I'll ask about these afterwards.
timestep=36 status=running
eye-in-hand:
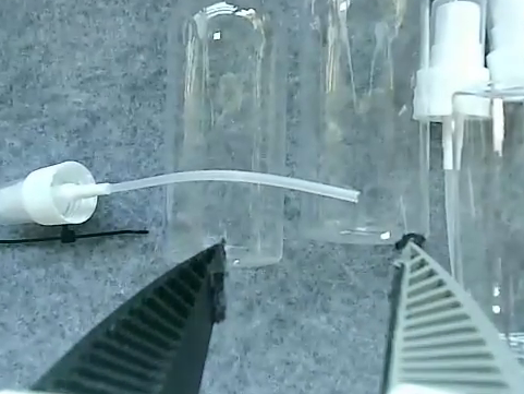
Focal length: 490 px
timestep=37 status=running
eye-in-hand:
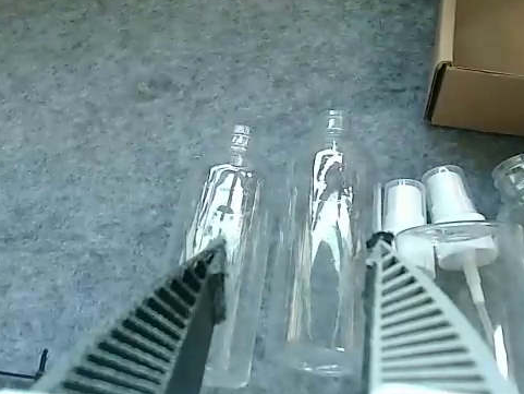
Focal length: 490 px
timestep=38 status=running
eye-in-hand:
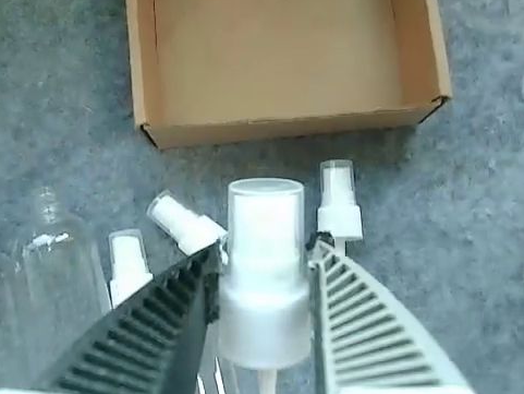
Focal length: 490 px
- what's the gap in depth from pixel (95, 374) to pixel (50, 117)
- 19.3 cm
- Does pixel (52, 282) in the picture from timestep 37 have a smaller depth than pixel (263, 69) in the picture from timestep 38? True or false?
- true
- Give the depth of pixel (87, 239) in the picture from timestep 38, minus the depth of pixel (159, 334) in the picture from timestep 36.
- 16.9 cm
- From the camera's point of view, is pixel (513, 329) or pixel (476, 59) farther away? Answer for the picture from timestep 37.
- pixel (476, 59)
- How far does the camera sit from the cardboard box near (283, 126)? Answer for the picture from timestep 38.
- 24.9 cm
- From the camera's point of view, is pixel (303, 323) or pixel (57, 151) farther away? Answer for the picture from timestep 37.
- pixel (57, 151)
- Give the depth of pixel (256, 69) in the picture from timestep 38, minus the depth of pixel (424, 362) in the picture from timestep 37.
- 19.4 cm
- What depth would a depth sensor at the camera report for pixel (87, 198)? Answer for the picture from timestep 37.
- 25.3 cm
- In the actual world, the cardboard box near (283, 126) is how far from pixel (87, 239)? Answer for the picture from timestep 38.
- 12.3 cm
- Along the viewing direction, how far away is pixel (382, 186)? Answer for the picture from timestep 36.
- 18.6 cm
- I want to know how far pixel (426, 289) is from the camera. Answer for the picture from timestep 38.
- 26.4 cm
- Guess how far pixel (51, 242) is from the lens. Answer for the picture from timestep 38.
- 26.6 cm
